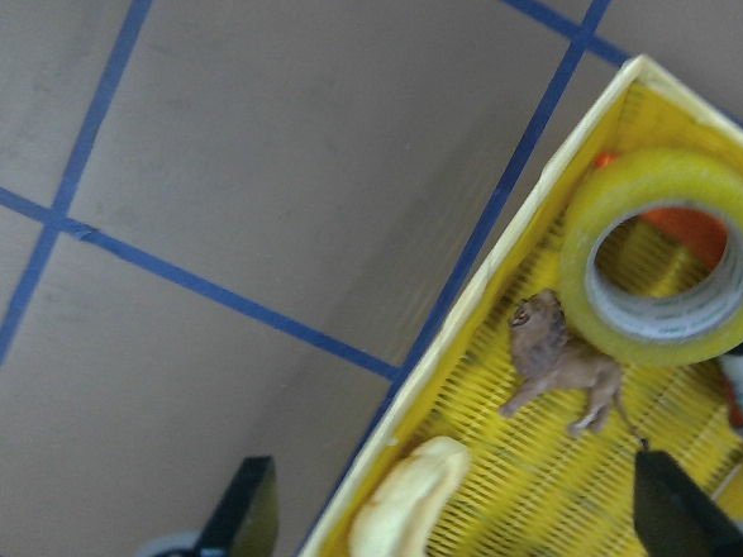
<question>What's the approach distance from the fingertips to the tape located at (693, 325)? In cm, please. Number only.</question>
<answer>16</answer>
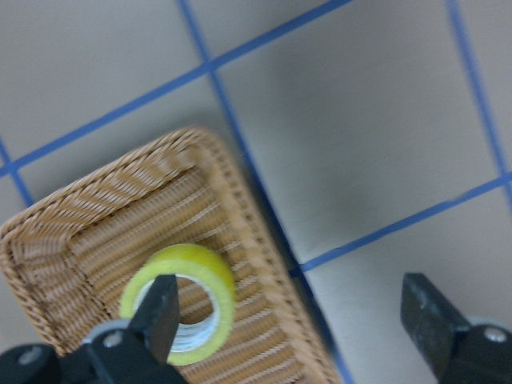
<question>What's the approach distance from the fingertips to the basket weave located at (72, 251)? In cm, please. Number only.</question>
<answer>23</answer>
